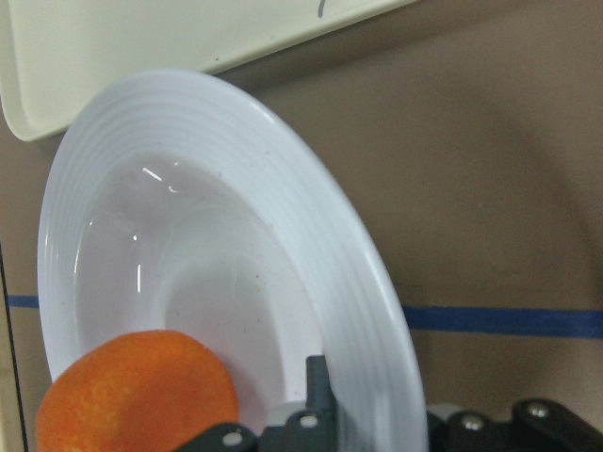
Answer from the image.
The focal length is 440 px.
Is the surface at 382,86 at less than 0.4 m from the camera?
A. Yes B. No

A. Yes

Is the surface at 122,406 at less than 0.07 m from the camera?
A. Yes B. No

B. No

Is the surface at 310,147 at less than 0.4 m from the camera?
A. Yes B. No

A. Yes

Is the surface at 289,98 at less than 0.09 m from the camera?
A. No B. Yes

A. No

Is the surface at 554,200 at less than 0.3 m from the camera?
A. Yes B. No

A. Yes

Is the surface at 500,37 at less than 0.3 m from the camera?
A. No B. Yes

B. Yes

